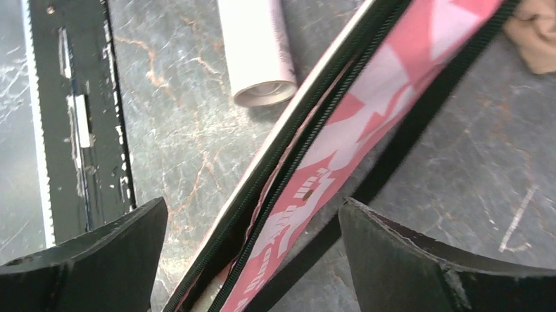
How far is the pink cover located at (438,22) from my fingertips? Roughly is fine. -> Approx. 13 cm
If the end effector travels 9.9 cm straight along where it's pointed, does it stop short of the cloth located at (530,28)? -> Yes
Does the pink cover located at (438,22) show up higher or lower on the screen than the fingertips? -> Higher
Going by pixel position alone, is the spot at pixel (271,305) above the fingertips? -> No
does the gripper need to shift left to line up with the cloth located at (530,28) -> No
